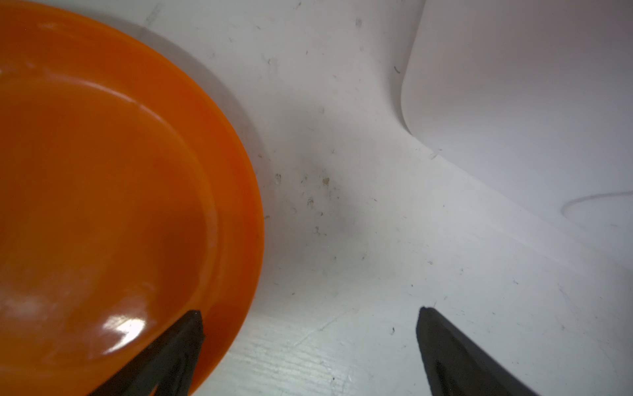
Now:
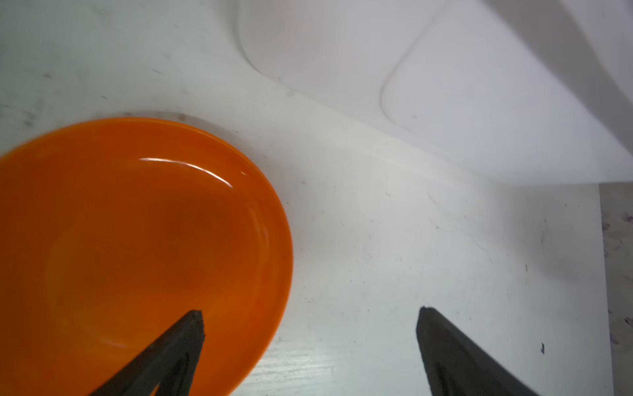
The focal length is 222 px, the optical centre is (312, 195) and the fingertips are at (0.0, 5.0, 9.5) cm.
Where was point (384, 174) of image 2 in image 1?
[516, 258]
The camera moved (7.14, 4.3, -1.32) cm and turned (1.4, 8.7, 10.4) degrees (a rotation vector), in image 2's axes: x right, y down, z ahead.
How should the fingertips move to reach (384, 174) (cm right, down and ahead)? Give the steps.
Same point in image 1: (516, 258)
Lens distortion: small
Without the rotation = (516, 258) rotated by (-1.4, -8.7, -10.4) degrees = (469, 225)
Disparity in x = 469 - 384 = 85 px
Pixels from centre = 469 - 312 = 157 px
Depth = (focal length * move right - pixels from centre * move ahead) / disparity = (222 * 7.14 - 157 * (-1.32)) / 85 = (1585.08 - (-207.24)) / 85 = 1792.32 / 85 = 21.1 cm
Right of the camera = (x - centre x) * depth / focal length = (384 - 312) * 21.1 / 222 = 6.8 cm
Down from the camera = (y - centre y) * depth / focal length = (174 - 195) * 21.1 / 222 = -2.0 cm
From the fingertips = (right, down, depth) - fingertips = (6.8, -2.0, 21.1) - (0.0, 5.0, 9.5) = (6.8, -7.0, 11.6) cm
Would closing now pinch that exact spot? no
